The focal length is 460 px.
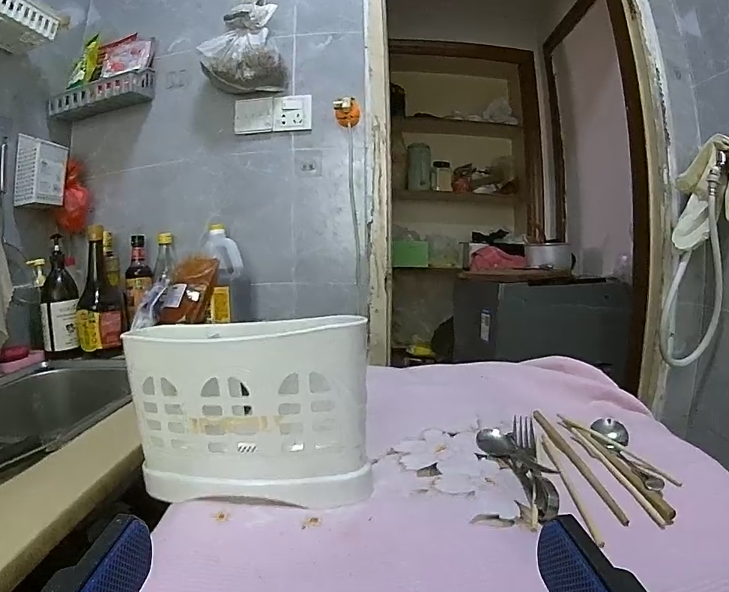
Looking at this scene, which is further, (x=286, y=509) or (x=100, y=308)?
(x=100, y=308)

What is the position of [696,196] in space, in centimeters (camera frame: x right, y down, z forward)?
(76.6, -27.4, 85.4)

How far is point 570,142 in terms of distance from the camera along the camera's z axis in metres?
1.87

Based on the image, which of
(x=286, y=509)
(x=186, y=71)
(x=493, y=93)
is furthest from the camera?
(x=493, y=93)

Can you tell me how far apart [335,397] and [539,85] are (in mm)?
2339

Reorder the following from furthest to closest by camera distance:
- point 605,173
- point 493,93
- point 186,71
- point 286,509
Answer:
1. point 493,93
2. point 605,173
3. point 186,71
4. point 286,509

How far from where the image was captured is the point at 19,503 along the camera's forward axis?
0.25 metres

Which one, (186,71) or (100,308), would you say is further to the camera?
(186,71)

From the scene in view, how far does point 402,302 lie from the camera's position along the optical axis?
90.88 inches

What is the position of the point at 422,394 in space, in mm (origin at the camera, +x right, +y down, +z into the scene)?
(72, 121, 559)

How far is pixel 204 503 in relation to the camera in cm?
29.4

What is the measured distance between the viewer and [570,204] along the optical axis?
194.3 cm

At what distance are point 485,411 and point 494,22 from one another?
7.598 ft

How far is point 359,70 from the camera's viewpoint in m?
0.96

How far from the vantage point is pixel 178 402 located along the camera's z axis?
296 millimetres

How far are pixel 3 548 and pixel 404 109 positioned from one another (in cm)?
235.9

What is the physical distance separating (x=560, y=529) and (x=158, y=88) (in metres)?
1.17

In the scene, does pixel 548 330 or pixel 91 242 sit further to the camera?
pixel 548 330

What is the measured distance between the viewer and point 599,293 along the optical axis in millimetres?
1348

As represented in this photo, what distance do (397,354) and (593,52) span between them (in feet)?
5.49

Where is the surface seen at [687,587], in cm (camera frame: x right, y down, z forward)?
(19.5, 15.5, 17.8)

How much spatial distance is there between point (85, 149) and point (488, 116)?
1.87m

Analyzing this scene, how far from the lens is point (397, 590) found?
20.3cm
